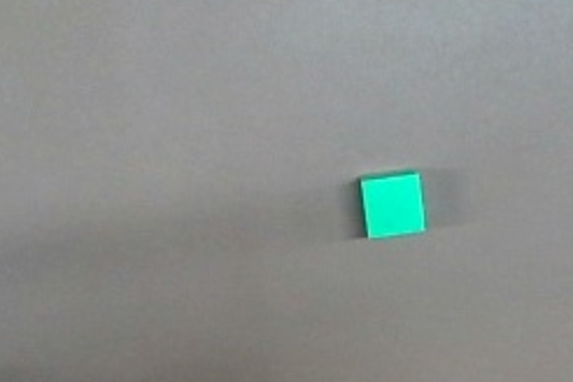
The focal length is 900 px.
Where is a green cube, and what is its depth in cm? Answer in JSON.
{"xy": [392, 196], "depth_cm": 55.0}
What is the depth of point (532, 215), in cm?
57.5
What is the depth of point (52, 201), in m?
0.578
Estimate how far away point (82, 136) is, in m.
0.567
